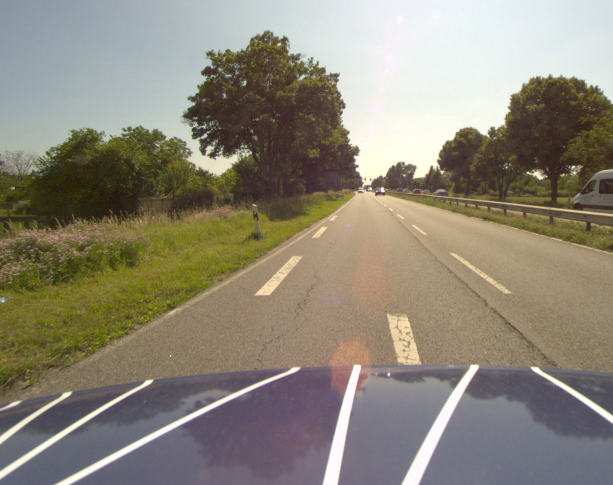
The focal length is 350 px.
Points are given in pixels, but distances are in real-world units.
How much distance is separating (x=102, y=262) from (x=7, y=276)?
1245mm

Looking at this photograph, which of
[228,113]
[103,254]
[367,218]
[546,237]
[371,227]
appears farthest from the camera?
[228,113]

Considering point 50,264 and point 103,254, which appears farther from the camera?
point 103,254

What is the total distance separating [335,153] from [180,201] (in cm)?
2132

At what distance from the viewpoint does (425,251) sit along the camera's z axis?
28.0ft

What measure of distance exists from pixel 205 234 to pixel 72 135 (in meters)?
13.4

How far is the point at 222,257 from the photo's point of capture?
9115 millimetres

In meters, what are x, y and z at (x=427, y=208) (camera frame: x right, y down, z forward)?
(9.02, -2.45, 24.62)

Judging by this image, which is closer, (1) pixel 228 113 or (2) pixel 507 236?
(2) pixel 507 236

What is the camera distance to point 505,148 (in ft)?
115

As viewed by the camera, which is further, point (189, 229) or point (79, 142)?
point (79, 142)

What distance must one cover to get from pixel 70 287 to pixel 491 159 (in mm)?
49108

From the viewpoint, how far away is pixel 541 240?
948cm

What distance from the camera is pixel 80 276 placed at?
270 inches

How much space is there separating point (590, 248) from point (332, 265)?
21.1 feet

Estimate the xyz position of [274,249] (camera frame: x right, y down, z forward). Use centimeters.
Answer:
(-80, 15, 987)

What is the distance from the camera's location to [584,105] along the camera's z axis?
1103 inches

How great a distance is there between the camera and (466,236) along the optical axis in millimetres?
10881

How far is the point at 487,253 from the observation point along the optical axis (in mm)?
8063

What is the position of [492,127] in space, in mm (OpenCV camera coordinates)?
(22089, -13441, 36885)

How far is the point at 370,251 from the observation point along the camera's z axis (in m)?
8.99

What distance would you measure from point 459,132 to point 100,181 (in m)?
70.0

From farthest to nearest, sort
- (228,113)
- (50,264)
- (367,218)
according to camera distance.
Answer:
(228,113) → (367,218) → (50,264)
